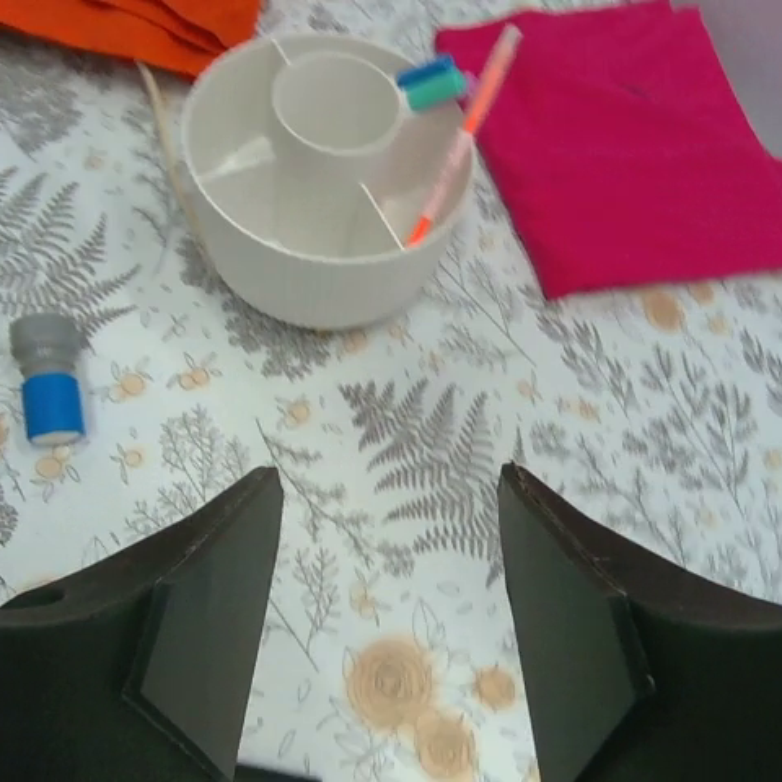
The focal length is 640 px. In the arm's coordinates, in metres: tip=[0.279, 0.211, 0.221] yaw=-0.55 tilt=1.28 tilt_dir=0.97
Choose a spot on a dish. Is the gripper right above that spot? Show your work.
Dish: pixel (313, 277)
Where the gripper would land: (328, 585)
Gap right in the image ≈ -0.019 m
Gap up in the image ≈ 0.134 m
Image right, in the arm's axes = (cos(yaw), sin(yaw)) = (cos(-0.55), sin(-0.55)) = (0.853, -0.523)
Image up, in the arm's axes = (-sin(yaw), cos(yaw)) = (0.523, 0.853)
Move = gap right · image right + gap up · image up = -0.019 · (0.853, -0.523) + 0.134 · (0.523, 0.853) = (0.054, 0.124) m
New position = tip + move = (0.279, 0.211) + (0.054, 0.124) = (0.333, 0.335) m
Distance to move = √(0.054² + 0.124²) = 0.135 m
Lined up (within 0.02 m)? 0.135 ≥ 0.02, so no
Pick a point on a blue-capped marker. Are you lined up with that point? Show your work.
Blue-capped marker: pixel (432, 82)
Where the gripper would land: (328, 585)
Gap right in the image ≈ 0.034 m
Gap up in the image ≈ 0.233 m
Image right, in the arm's axes = (cos(yaw), sin(yaw)) = (cos(-0.55), sin(-0.55)) = (0.853, -0.523)
Image up, in the arm's axes = (-sin(yaw), cos(yaw)) = (0.523, 0.853)
Move = gap right · image right + gap up · image up = 0.034 · (0.853, -0.523) + 0.233 · (0.523, 0.853) = (0.151, 0.181) m
New position = tip + move = (0.279, 0.211) + (0.151, 0.181) = (0.430, 0.392) m
Distance to move = √(0.151² + 0.181²) = 0.236 m
Lined up (within 0.02 m)? 0.236 ≥ 0.02, so no
